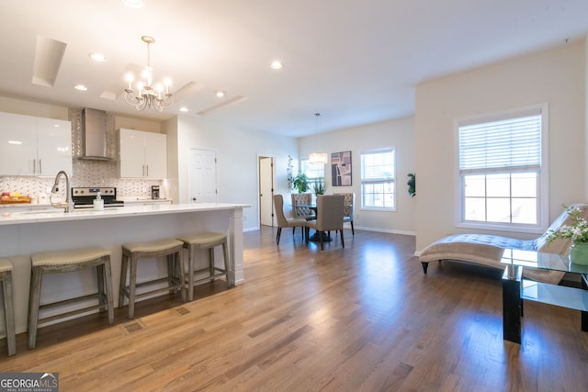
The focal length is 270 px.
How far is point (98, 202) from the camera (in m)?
2.576
